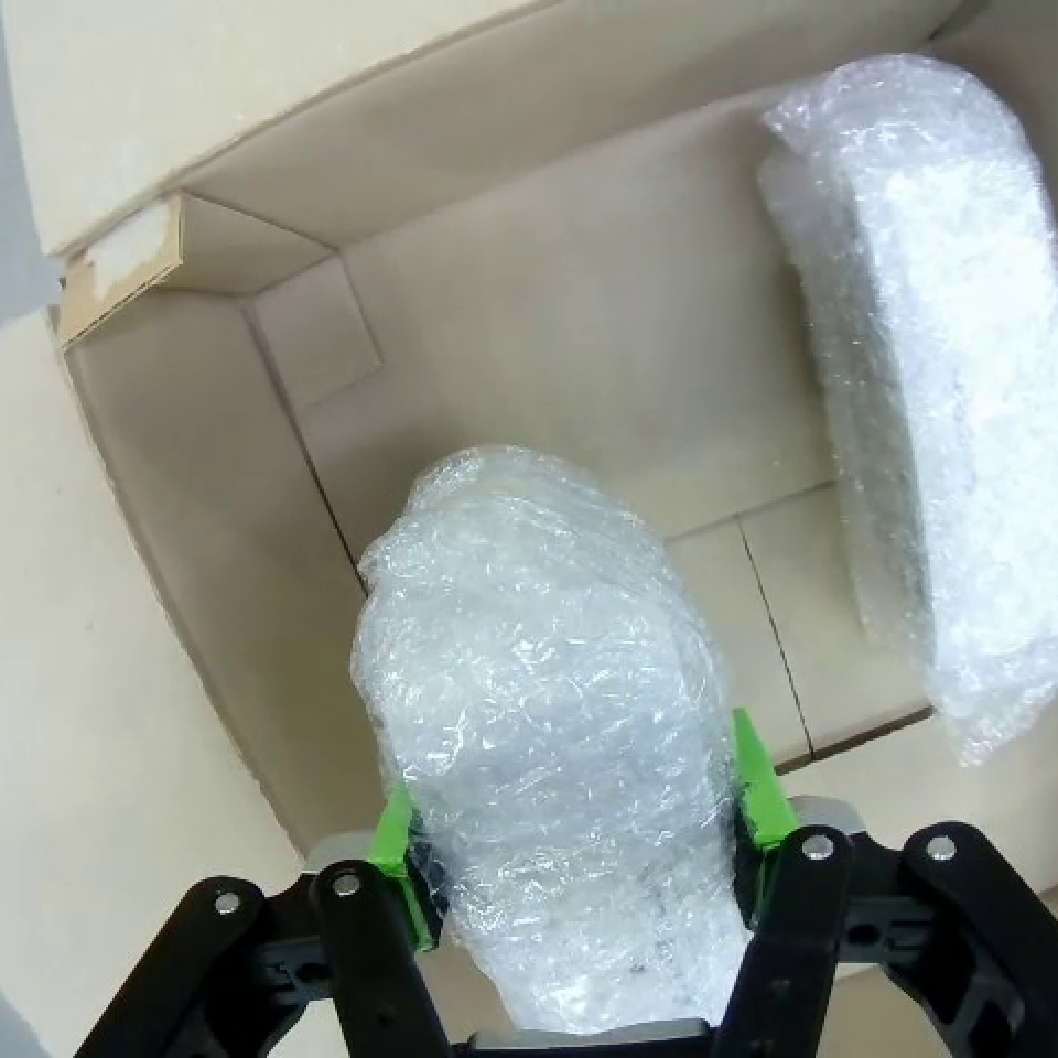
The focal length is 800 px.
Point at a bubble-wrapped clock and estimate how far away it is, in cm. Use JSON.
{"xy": [543, 739], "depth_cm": 11.6}
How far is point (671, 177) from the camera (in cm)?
22.3
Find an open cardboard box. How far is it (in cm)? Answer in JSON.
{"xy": [486, 331], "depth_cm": 24.0}
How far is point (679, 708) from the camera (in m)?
0.12
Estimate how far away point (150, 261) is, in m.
0.14
